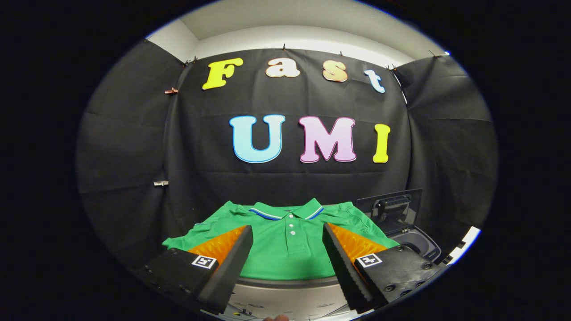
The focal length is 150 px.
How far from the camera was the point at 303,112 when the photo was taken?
804 millimetres

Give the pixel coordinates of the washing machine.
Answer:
(417, 243)

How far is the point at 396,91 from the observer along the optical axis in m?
0.833

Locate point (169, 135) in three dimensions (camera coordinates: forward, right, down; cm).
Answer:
(65.9, -73.8, -22.1)

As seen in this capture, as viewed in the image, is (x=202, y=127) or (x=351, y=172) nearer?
(x=202, y=127)

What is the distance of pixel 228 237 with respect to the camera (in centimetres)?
11.1

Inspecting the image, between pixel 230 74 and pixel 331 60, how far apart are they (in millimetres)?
738

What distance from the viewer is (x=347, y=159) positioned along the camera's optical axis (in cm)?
84.6

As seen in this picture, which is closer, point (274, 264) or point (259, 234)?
point (274, 264)

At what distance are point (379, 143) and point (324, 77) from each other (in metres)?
0.635

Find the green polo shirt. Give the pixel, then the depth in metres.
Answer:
[285, 249], 0.199 metres

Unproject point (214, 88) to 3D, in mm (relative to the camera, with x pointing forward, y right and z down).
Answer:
(717, -470, -567)

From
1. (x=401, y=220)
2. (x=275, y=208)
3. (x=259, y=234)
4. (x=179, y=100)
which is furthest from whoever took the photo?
(x=179, y=100)

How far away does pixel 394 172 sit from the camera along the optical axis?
873 mm

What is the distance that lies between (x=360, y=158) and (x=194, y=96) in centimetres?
118.0

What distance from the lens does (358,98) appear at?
0.821 metres

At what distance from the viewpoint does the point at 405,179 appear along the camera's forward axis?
2.899ft

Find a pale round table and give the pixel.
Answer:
(290,283)

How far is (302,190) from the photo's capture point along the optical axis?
32.96 inches

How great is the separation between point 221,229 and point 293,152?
25.23 inches
